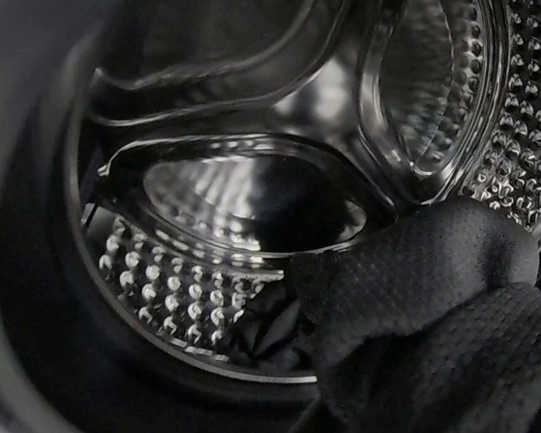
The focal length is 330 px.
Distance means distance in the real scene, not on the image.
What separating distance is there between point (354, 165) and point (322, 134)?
0.06 meters

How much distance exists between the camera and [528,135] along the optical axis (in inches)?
12.30

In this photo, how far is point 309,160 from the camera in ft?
1.24

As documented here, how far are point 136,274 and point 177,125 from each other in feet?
0.53

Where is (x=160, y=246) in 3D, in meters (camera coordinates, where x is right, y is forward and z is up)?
(-0.127, 0.401, -0.035)

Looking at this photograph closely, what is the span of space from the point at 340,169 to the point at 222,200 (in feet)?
0.49

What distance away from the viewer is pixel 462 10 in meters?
0.30

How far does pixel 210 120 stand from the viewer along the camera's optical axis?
347 mm

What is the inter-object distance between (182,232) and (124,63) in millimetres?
196

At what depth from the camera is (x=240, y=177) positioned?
1.324ft

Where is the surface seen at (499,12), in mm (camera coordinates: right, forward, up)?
(261, 282, 251)

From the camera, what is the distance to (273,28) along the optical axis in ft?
0.94

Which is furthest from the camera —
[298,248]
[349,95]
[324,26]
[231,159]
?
[298,248]

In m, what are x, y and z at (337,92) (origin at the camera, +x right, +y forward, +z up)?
(0.064, 0.322, 0.128)

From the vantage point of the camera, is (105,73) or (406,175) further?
(406,175)

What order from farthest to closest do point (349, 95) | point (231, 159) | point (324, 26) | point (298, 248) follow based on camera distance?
1. point (298, 248)
2. point (231, 159)
3. point (349, 95)
4. point (324, 26)

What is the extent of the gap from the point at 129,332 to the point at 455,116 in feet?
1.41

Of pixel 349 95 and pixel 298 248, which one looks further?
pixel 298 248

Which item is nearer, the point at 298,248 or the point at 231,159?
the point at 231,159

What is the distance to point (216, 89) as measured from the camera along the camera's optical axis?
0.32 m

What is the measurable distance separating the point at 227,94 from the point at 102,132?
0.14 meters

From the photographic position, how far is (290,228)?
46.3 centimetres

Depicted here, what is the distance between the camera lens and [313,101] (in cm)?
33.0
